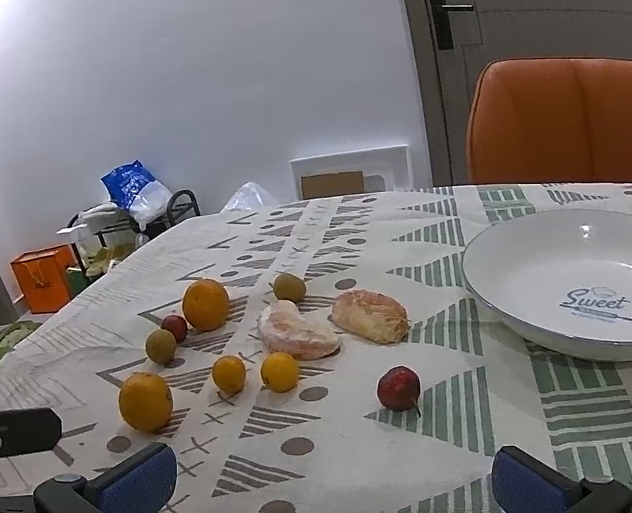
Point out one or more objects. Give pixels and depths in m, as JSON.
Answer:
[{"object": "white bowl", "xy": [599, 290], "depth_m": 0.334}]

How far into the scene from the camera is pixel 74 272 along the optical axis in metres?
2.259

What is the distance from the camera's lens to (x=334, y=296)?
0.417 metres

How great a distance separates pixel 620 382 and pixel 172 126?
2052 millimetres

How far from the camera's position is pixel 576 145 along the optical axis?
787mm

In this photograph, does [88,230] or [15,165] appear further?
[15,165]

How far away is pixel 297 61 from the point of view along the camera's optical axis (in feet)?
5.846

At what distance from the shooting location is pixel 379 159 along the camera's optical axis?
183.5cm

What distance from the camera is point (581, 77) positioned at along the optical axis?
779 millimetres

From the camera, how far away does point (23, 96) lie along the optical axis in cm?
213.7

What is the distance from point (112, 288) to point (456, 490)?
470mm

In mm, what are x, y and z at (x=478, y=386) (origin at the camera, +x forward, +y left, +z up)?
(276, -97, -76)

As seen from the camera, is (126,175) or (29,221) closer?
(126,175)

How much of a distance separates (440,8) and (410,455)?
1699 mm

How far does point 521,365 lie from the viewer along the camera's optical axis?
286 mm

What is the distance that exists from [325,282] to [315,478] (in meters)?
0.221

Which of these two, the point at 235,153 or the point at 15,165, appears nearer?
the point at 235,153

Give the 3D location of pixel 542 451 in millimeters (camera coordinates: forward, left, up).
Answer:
(219, -116, -97)
